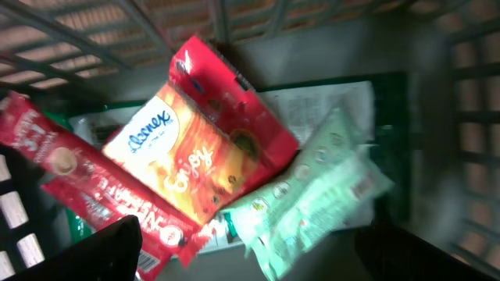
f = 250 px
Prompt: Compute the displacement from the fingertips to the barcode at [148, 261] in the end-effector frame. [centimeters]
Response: Left: 7.7 cm, down: 9.3 cm, forward: 5.9 cm.

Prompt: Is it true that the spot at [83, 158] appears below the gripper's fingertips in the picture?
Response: No.

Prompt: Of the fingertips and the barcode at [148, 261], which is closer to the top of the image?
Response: The fingertips.

